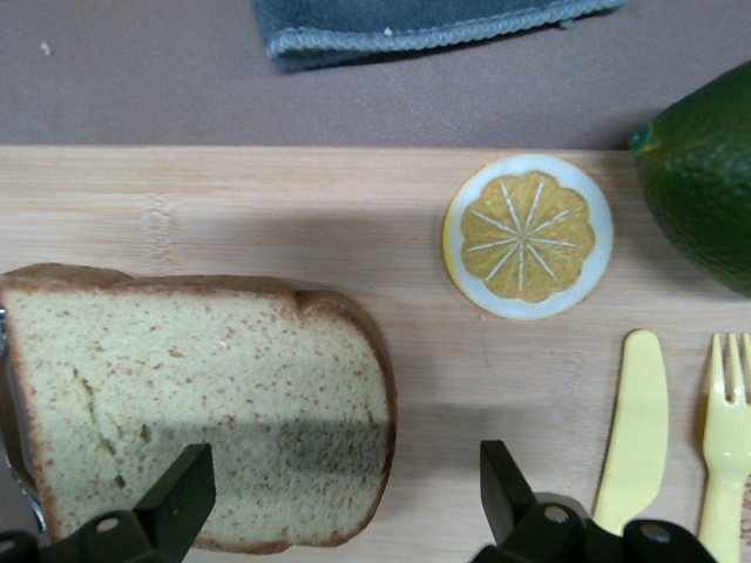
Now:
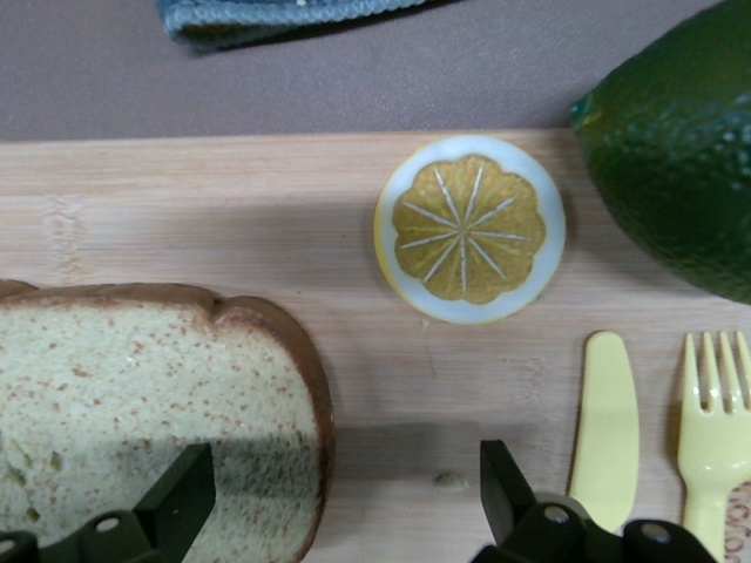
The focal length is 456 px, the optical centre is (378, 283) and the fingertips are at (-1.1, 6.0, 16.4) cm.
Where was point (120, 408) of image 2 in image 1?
[209, 387]
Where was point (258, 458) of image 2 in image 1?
[332, 434]
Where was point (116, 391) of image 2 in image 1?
[207, 371]
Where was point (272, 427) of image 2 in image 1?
[347, 407]
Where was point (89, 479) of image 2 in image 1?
[175, 450]
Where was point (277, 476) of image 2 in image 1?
[348, 452]
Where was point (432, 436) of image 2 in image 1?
[482, 421]
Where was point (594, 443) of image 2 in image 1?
[627, 431]
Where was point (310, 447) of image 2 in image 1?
[379, 426]
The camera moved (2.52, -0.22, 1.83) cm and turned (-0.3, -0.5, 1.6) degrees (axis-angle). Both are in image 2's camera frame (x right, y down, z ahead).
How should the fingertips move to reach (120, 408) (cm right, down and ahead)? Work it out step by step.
Match in image 1: (209, 387)
Lens distortion: small
Corrected for the turn = (209, 387) rotated by (0.3, 0.5, -1.6) degrees = (217, 389)
Parallax in x = 217 − 120 = 97 px
Pixels from centre = 217 − 378 = -161 px
Depth = (focal length × move right − pixels from centre × move ahead) ÷ parallax = (456 × 2.52 − (-161) × 1.83) ÷ 97 = (1149.12 − (-294.63)) ÷ 97 = 1443.75 ÷ 97 = 14.9 cm
Right of the camera = (x − centre x) × depth ÷ focal length = (120 − 378) × 14.9 ÷ 456 = -8.4 cm
Down from the camera = (y − centre y) × depth ÷ focal length = (408 − 283) × 14.9 ÷ 456 = 4.1 cm
Offset = (right, down, depth) − fingertips = (-8.4, 4.1, 14.9) − (-1.1, 6.0, 16.4) = (-7.3, -1.9, -1.5) cm
Between the fingers? no
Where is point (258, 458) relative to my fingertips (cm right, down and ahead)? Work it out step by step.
Match in image 1: (332, 434)
Lens distortion: small
Corrected for the turn = (332, 434) rotated by (0.3, 0.5, -1.6) degrees = (340, 432)
Parallax in x = 340 − 258 = 82 px
Pixels from centre = 340 − 378 = -38 px
Depth = (focal length × move right − pixels from centre × move ahead) ÷ parallax = (456 × 2.52 − (-38) × 1.83) ÷ 82 = (1149.12 − (-69.54)) ÷ 82 = 1218.66 ÷ 82 = 14.9 cm
Right of the camera = (x − centre x) × depth ÷ focal length = (258 − 378) × 14.9 ÷ 456 = -3.9 cm
Down from the camera = (y − centre y) × depth ÷ focal length = (458 − 283) × 14.9 ÷ 456 = 5.7 cm
Offset = (right, down, depth) − fingertips = (-3.9, 5.7, 14.9) − (-1.1, 6.0, 16.4) = (-2.8, -0.3, -1.5) cm
Between the fingers? maybe
